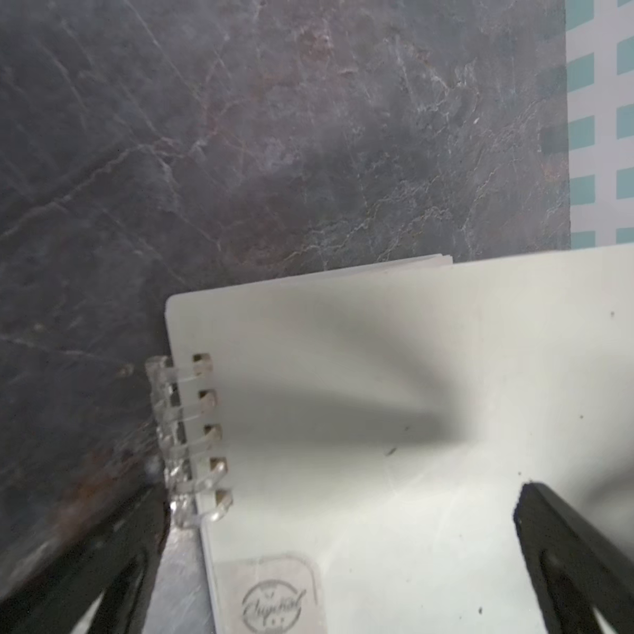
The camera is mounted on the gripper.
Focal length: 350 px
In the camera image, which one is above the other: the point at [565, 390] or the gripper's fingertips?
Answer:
The point at [565, 390].
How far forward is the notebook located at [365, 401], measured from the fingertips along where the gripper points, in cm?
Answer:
2.3 cm.
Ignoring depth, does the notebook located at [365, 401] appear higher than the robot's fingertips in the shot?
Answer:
Yes.
